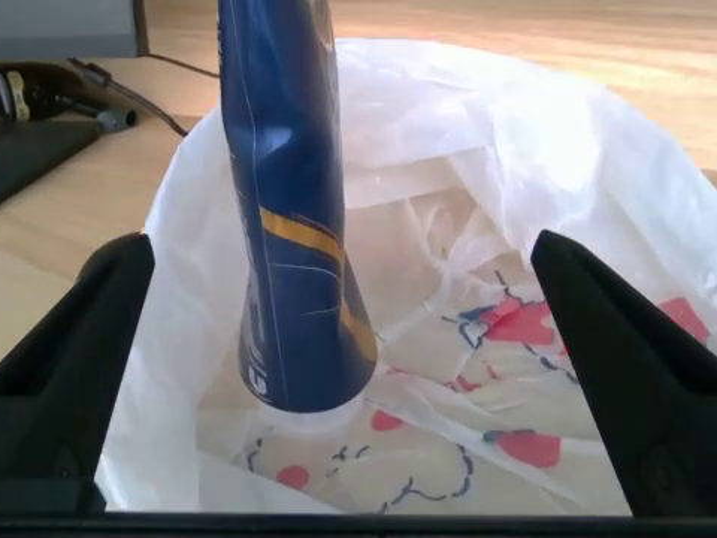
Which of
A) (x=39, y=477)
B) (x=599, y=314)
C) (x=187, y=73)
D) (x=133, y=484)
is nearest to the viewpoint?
(x=39, y=477)

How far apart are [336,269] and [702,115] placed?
375 mm

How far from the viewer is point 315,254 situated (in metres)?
0.132

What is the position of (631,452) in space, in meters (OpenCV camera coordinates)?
(0.047, 0.032, 0.091)

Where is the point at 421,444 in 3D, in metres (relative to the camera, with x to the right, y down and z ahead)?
(0.025, 0.073, 0.207)

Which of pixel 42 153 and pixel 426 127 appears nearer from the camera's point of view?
pixel 426 127

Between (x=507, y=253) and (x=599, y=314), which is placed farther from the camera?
(x=507, y=253)

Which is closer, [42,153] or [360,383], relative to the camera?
[360,383]

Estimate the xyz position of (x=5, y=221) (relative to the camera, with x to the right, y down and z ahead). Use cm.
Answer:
(-27.8, -3.7, 36.1)

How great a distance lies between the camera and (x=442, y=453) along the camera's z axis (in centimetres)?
20.4

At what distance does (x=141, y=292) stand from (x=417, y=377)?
15.7 cm

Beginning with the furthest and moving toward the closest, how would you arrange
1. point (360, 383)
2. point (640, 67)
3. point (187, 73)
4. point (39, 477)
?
point (187, 73) > point (640, 67) > point (360, 383) > point (39, 477)

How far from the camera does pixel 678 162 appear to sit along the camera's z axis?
0.234 m

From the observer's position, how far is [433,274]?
0.288 meters

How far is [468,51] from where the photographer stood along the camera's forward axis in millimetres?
248

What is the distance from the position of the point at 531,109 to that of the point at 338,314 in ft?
0.526

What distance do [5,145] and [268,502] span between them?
467 mm

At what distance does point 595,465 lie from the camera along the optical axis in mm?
201

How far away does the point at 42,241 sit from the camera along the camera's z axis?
0.339 m

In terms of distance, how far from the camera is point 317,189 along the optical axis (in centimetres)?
12.1

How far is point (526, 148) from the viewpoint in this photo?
255 millimetres

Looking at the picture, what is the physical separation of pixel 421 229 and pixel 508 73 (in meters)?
0.096

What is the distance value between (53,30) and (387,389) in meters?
0.353
